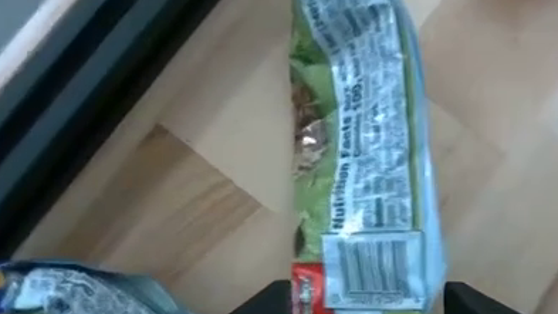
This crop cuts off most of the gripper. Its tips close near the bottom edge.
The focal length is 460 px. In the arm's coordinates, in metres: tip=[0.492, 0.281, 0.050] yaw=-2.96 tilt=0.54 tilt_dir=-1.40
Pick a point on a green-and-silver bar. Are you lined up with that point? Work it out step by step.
Green-and-silver bar: pixel (358, 202)
Going straight down, the gripper lands at: (368, 300)
Error right in the picture ≈ -0.002 m
Error up in the picture ≈ 0.023 m
Picture right, in the arm's axes = (cos(yaw), sin(yaw)) = (cos(-2.96), sin(-2.96)) = (-0.984, -0.181)
Picture up, in the arm's axes = (-sin(yaw), cos(yaw)) = (0.181, -0.984)
Move = error right × picture right + error up × picture up = -0.002 × (-0.984, -0.181) + 0.023 × (0.181, -0.984) = (0.006, -0.022) m
Goal = tip + move = (0.492, 0.281) + (0.006, -0.022) = (0.498, 0.259) m
Distance to move = √(0.006² + (-0.022)²) = 0.023 m
Lined up (within 0.02 m)? 0.023 ≥ 0.02, so no
